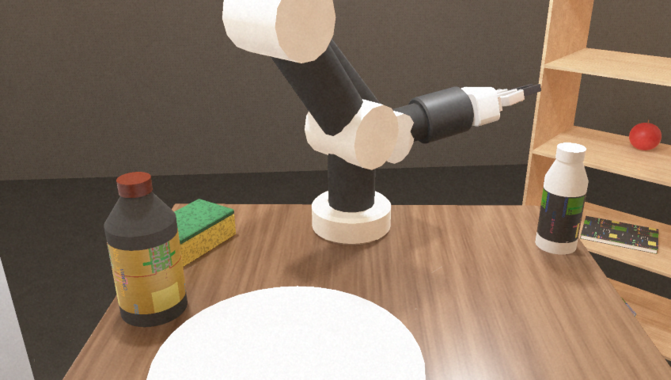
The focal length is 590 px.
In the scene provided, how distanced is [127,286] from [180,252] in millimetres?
57

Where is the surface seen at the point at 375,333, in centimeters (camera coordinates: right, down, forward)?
(3.6, 13.1, 53.8)

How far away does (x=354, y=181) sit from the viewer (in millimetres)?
693

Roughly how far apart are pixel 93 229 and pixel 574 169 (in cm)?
227.4

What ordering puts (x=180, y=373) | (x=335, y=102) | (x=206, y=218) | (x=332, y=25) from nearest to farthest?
(x=180, y=373) → (x=332, y=25) → (x=335, y=102) → (x=206, y=218)

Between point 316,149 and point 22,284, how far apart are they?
183.8 cm

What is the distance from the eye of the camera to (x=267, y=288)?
0.626 meters

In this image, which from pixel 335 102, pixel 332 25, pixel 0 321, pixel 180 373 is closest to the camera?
pixel 180 373

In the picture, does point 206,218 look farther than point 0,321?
No

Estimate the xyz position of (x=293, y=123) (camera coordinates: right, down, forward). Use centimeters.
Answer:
(-21.3, -33.6, 297.2)

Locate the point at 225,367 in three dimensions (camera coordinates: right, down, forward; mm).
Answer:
(-94, 153, 509)

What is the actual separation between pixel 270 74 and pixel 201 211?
2233 mm

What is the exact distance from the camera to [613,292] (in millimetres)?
614

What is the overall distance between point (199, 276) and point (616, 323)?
42.7 cm

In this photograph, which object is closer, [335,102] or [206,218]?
[335,102]

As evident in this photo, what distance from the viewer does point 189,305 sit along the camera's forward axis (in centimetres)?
60.0

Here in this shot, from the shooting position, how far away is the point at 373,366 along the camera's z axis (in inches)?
19.89

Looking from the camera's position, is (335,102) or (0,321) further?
(0,321)

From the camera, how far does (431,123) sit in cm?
88.8

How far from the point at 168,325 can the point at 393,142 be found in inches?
12.60

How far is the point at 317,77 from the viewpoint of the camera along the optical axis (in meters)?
0.600

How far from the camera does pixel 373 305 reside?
0.571 metres

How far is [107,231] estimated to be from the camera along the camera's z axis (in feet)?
1.761
